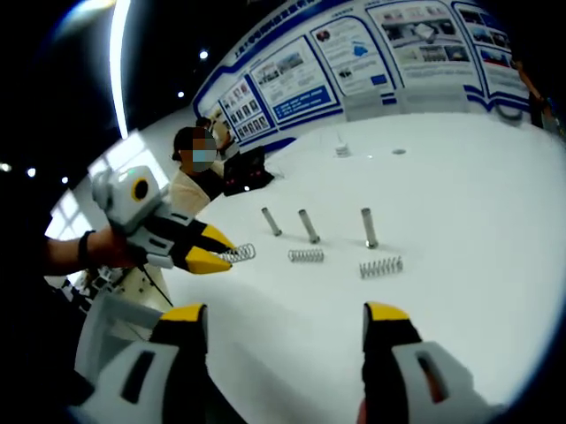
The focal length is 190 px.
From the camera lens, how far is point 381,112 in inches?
56.26

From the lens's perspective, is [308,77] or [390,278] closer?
[390,278]

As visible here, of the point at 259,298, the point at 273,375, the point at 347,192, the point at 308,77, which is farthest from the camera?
the point at 308,77

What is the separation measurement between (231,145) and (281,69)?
1.30m

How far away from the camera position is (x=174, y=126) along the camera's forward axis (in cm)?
355.2

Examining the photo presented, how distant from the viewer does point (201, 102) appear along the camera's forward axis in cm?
337.6

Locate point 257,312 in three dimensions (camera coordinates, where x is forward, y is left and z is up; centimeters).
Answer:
(21.9, 3.7, -12.2)

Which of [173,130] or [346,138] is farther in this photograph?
[173,130]

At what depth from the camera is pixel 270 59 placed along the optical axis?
6.160 ft

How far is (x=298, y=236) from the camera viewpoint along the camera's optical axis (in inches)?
12.44

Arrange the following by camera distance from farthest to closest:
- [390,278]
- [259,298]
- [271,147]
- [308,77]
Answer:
1. [271,147]
2. [308,77]
3. [259,298]
4. [390,278]

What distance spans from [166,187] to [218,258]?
4.45 metres

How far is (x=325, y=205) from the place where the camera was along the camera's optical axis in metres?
0.35

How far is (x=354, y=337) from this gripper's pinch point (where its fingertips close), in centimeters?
8.3

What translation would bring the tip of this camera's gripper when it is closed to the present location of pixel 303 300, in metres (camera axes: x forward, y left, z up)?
(0.081, -0.017, -0.036)

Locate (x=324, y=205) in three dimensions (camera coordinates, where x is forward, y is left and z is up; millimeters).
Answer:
(358, -75, 27)

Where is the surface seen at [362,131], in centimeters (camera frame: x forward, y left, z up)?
(70.1, -33.4, 38.6)

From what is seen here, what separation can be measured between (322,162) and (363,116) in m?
1.49

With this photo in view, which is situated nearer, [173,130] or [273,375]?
[273,375]

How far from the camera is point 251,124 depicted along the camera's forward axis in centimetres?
303.2

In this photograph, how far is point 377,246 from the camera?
22.1 centimetres

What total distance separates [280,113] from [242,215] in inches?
102.03

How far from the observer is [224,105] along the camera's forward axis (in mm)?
3062

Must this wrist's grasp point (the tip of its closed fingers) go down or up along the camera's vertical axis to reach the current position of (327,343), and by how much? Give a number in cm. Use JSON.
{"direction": "down", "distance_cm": 6.1}

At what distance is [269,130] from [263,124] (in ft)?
0.48

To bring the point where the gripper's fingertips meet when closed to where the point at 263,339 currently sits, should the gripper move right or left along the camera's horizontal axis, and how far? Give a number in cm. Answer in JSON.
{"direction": "left", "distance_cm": 3.0}

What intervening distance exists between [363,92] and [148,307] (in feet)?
7.26
